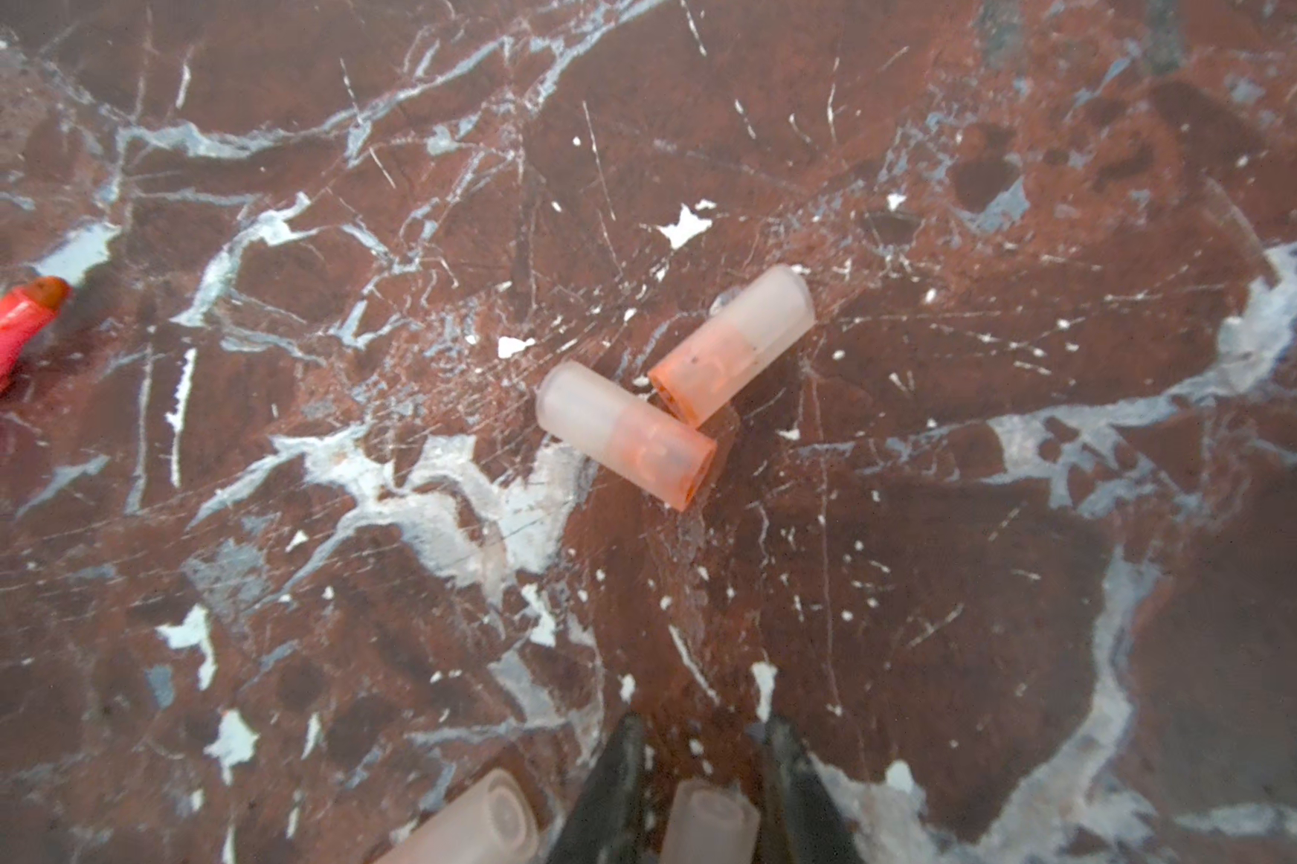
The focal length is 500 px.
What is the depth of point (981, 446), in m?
0.11
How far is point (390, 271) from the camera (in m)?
0.12
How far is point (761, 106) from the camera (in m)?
0.13
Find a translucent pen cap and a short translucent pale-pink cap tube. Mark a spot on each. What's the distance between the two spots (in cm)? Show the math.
Translucent pen cap: at (706, 856), depth ~ 9.3 cm
Short translucent pale-pink cap tube: at (592, 413), depth ~ 10.2 cm
Gap in the image plane ~ 8.1 cm
Depth gap = 10.2 - 9.3 = 0.9 cm
Total distance = sqrt(gap in the image plane**2 + depth gap**2) = sqrt(8.1**2 + 0.9**2) = 8.1 cm
